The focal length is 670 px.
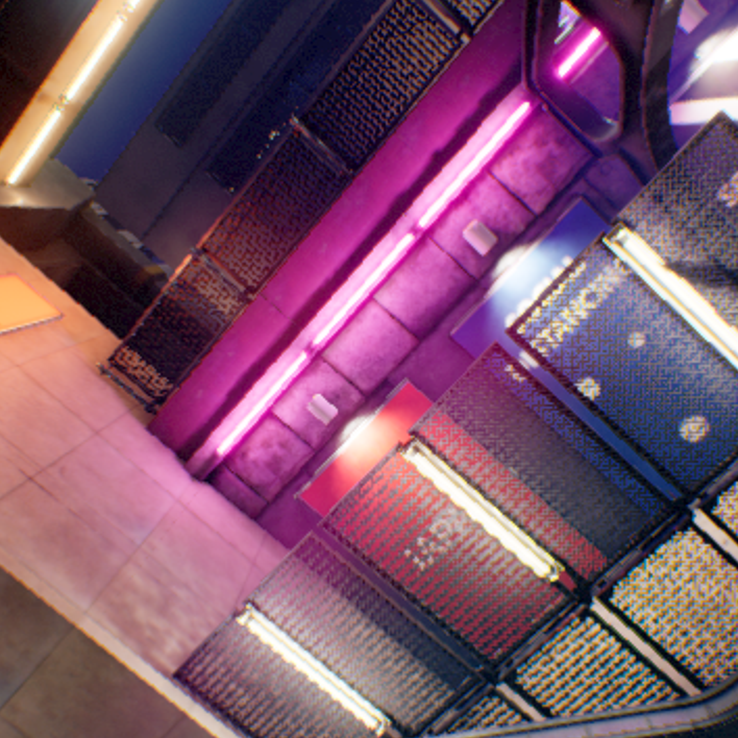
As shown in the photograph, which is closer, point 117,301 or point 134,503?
point 134,503

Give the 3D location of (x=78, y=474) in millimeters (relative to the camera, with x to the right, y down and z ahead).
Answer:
(-3821, 1380, 8521)

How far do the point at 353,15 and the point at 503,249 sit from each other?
23.9 metres

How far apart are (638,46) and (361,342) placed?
18.2 ft

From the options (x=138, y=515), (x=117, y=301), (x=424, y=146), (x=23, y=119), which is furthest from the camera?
(x=117, y=301)

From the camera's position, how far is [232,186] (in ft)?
102

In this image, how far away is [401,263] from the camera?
990 cm

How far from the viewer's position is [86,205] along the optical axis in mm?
19739

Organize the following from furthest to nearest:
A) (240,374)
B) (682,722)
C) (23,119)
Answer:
(23,119), (240,374), (682,722)

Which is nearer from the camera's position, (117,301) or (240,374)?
(240,374)

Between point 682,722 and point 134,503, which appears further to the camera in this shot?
point 134,503

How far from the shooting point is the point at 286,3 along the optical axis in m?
29.4

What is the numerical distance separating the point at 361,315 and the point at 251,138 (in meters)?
23.3

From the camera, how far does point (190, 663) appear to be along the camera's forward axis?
735cm

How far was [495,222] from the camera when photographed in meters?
9.71

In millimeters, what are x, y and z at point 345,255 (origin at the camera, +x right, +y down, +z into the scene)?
(-384, -1678, 9958)

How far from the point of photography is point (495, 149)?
9356 mm

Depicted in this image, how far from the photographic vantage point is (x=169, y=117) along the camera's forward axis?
100 feet

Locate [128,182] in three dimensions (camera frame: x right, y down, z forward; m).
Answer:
(-11.04, -8.47, 30.20)

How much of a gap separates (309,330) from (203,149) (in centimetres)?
2273

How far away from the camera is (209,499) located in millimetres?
10401

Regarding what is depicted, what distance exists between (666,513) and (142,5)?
50.1 ft

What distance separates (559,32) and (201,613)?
29.3 ft
